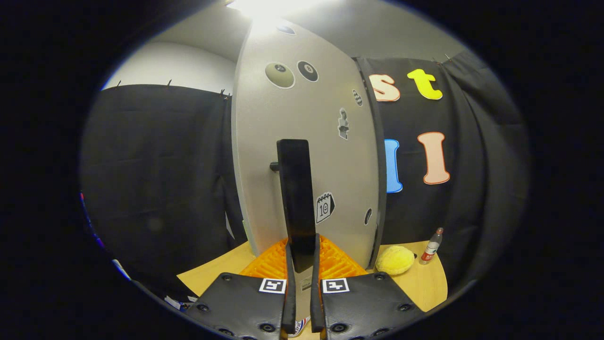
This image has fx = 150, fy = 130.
| point [221, 245] camera range | 923 millimetres |
| depth at point [400, 97] | 617 millimetres |
| point [188, 106] distance from lens | 796 millimetres |
| point [219, 247] compared to point [406, 80], nearer | point [406, 80] |
| farther from lens, point [430, 233] or point [227, 95] | point [227, 95] |
| point-to-point distance point [406, 80]–point [430, 233] | 1011 millimetres |
